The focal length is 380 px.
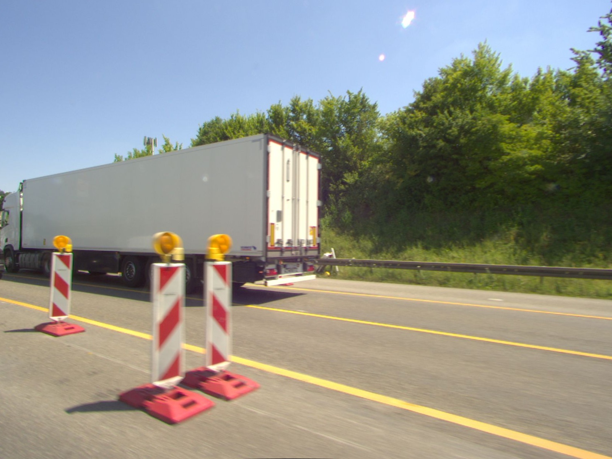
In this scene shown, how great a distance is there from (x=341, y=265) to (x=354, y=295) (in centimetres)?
564

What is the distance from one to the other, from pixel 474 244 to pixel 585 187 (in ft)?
17.1

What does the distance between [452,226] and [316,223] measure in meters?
11.5

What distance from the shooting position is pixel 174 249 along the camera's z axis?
1068 cm

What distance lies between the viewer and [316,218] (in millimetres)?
9994

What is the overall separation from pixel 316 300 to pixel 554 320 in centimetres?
510

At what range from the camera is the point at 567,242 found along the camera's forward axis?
15.7 m

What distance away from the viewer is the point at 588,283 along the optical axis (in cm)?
1160

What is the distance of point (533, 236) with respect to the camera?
53.9 ft

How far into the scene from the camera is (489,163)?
19.2 m

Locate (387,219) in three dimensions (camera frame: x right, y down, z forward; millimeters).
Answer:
(4788, -550, 22313)

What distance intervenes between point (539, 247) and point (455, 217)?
456cm

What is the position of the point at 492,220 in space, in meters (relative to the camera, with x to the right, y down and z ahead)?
(8.72, -0.42, 18.02)

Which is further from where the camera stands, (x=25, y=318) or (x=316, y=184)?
(x=316, y=184)

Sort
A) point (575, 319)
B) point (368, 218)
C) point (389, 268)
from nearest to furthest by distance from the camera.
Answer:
1. point (575, 319)
2. point (389, 268)
3. point (368, 218)

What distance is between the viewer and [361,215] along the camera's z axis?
2387 centimetres

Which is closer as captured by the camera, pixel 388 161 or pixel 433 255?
pixel 433 255

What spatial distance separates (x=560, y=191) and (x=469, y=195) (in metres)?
3.95

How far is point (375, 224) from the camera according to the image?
22.1 metres

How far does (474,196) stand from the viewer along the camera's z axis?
20027 millimetres

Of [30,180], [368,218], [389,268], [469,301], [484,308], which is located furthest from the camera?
[368,218]

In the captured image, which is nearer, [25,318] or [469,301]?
[25,318]

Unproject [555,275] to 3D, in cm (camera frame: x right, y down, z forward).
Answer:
(764, 136, 1184)
